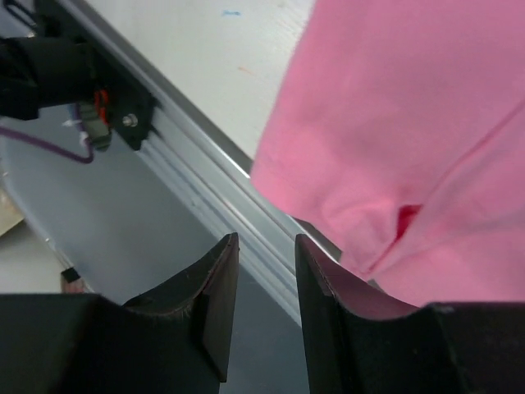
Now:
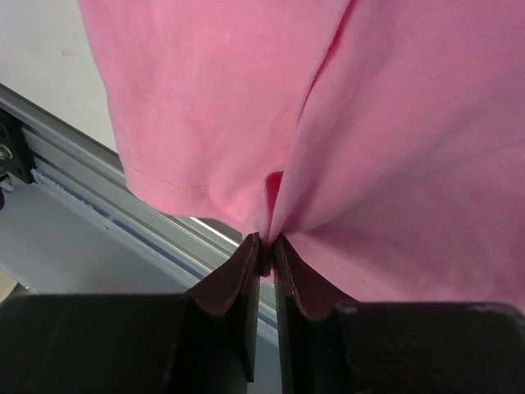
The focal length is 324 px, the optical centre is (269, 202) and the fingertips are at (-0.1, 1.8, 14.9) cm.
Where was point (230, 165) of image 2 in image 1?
[353, 189]
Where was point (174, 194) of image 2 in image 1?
[297, 199]
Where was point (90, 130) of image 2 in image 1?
[229, 129]
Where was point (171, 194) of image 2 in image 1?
[294, 199]
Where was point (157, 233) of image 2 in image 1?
[239, 219]
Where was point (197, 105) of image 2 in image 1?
[347, 144]
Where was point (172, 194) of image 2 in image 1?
[295, 199]
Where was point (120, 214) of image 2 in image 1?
[211, 196]
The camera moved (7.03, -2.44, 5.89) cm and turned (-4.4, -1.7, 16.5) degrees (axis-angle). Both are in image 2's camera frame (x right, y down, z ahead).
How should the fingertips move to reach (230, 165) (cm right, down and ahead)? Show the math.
In image 1: (353, 189)
Lens distortion: small
Corrected for the turn = (353, 189) rotated by (4.4, 1.7, -16.5) degrees = (353, 139)
Shift in x = 353 - 230 = 123 px
Pixels from centre = 353 - 269 = 84 px
Depth = (focal length * move right - pixels from centre * move ahead) / shift = (324 * 7.03 - 84 * 5.89) / 123 = (2277.72 - 494.76) / 123 = 1782.96 / 123 = 14.5 cm
Right of the camera = (x - centre x) * depth / focal length = (230 - 269) * 14.5 / 324 = -1.7 cm
Down from the camera = (y - centre y) * depth / focal length = (165 - 202) * 14.5 / 324 = -1.7 cm
Offset = (right, down, depth) - fingertips = (-1.7, -1.7, 14.5) - (-0.1, 1.8, 14.9) = (-1.6, -3.5, -0.4) cm
Between the fingers? no
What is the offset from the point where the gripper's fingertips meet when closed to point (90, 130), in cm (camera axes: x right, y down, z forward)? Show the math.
In image 1: (229, 129)
Lens distortion: small
Corrected for the turn = (229, 129) rotated by (4.4, 1.7, -16.5) degrees = (215, 116)
Shift in x = 215 - 90 = 125 px
Pixels from centre = 215 - 269 = -54 px
Depth = (focal length * move right - pixels from centre * move ahead) / shift = (324 * 7.03 - (-54) * 5.89) / 125 = (2277.72 - (-318.06)) / 125 = 2595.78 / 125 = 20.8 cm
Right of the camera = (x - centre x) * depth / focal length = (90 - 269) * 20.8 / 324 = -11.5 cm
Down from the camera = (y - centre y) * depth / focal length = (130 - 202) * 20.8 / 324 = -4.6 cm
Offset = (right, down, depth) - fingertips = (-11.5, -4.6, 20.8) - (-0.1, 1.8, 14.9) = (-11.4, -6.4, 5.9) cm
Between the fingers? no
